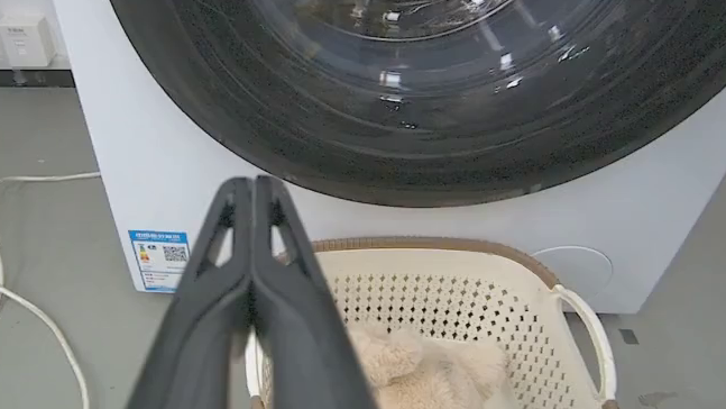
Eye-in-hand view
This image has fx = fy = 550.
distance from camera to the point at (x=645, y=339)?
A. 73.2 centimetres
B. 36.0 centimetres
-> A.
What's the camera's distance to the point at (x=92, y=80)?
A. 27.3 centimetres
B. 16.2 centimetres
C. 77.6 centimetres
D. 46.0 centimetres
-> D.
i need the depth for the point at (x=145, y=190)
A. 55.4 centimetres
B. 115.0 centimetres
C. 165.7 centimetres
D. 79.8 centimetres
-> A.
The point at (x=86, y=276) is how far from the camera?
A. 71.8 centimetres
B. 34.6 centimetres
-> A.
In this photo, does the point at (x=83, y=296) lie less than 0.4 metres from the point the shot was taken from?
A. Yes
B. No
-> B.
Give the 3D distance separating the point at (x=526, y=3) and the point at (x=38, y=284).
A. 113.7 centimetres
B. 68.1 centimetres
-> B.
